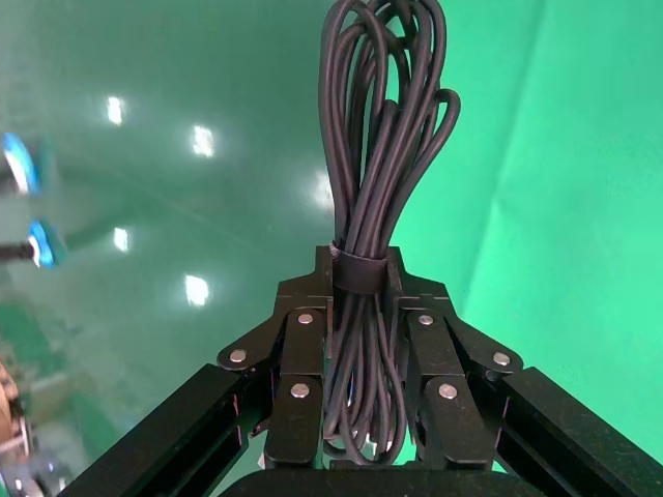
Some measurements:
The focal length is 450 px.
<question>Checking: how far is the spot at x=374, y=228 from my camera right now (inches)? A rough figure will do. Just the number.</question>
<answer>6</answer>
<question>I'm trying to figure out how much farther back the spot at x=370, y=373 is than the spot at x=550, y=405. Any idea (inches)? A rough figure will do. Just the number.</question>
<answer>3</answer>
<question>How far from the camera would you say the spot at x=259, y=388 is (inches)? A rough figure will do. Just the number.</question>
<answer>4</answer>
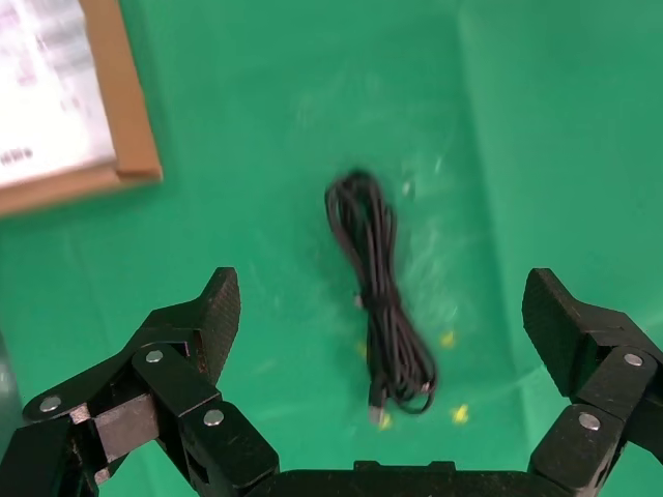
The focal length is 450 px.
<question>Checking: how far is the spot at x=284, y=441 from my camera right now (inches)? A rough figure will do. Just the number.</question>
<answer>18</answer>
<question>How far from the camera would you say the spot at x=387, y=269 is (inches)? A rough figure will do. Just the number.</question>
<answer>16</answer>
